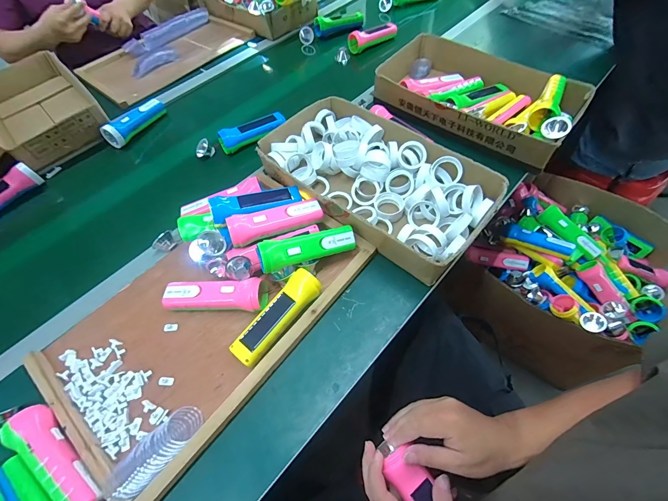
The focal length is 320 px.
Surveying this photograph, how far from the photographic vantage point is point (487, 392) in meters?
0.500

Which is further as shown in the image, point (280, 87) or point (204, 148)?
point (280, 87)

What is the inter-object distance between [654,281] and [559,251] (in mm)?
334

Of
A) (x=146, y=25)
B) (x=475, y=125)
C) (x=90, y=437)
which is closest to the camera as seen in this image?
(x=90, y=437)

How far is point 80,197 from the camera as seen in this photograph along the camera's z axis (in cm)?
77.5

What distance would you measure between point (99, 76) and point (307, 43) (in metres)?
0.620

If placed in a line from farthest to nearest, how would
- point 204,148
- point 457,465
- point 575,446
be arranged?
point 204,148 → point 457,465 → point 575,446

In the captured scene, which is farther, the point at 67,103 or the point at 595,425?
the point at 67,103

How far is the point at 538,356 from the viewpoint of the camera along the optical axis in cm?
94.5

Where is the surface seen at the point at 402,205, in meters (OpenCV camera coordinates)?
(0.125, -0.082, 0.576)

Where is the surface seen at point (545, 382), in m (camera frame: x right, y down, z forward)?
(0.707, 0.440, 1.055)

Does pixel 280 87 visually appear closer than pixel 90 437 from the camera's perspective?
No

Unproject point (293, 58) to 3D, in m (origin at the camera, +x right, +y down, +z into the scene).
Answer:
(-0.129, -0.618, 1.013)

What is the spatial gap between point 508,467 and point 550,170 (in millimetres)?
1037

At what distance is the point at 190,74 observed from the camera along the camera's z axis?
92.5 centimetres

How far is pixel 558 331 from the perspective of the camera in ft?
2.479

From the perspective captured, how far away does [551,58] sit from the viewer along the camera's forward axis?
93.8 cm

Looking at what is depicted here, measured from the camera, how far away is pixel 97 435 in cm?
41.2

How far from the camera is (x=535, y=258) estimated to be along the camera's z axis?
0.781 metres

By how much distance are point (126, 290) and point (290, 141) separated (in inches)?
15.99

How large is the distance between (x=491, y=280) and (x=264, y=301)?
582 mm

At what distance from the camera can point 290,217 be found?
0.519 m

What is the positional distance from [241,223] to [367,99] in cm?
48.8
